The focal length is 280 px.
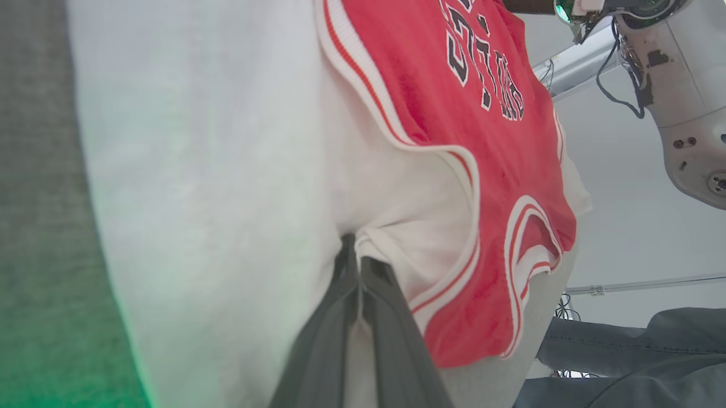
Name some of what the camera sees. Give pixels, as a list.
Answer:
- garment [498,186]

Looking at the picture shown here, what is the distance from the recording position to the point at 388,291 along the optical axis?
76 millimetres
